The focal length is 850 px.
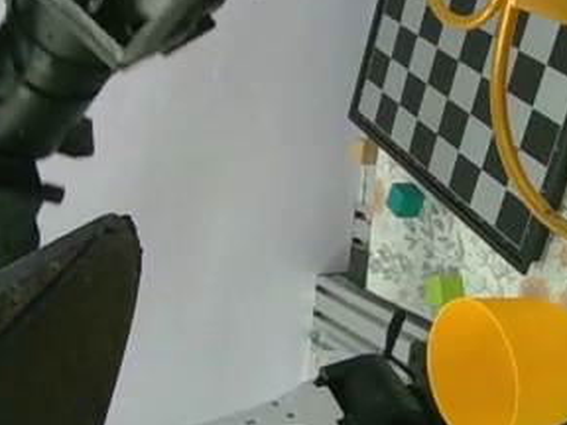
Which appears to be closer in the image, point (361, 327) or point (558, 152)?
point (558, 152)

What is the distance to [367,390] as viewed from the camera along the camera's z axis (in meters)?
0.683

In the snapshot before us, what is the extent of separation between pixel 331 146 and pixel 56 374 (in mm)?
880

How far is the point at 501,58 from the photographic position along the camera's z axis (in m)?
0.217

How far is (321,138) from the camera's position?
981 millimetres

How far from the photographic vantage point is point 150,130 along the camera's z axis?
2.947ft

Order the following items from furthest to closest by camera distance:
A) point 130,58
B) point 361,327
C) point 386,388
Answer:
point 361,327 > point 386,388 > point 130,58

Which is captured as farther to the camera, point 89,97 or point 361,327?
point 361,327

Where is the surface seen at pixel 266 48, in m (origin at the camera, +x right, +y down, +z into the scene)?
(-0.017, -0.181, 0.931)

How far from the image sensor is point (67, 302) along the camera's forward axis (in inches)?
4.77

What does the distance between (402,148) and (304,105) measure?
0.607 ft

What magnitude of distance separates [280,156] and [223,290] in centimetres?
16.1

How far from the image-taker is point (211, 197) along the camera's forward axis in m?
0.942

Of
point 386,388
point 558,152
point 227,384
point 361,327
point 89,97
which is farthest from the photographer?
point 227,384

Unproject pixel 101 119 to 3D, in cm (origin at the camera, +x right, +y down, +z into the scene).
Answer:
(-18.0, -9.5, 87.3)

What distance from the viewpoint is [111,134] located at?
2.894 ft

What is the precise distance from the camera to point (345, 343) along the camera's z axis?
0.955m

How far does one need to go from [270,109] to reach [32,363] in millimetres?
848

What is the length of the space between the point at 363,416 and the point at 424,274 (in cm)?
20.0

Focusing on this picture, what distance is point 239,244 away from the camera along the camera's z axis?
96.7 cm

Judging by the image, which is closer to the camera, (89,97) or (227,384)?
(89,97)

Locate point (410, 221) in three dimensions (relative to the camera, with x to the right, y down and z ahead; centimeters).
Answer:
(12.7, 0.8, 84.1)

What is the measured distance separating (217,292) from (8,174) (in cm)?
54.5
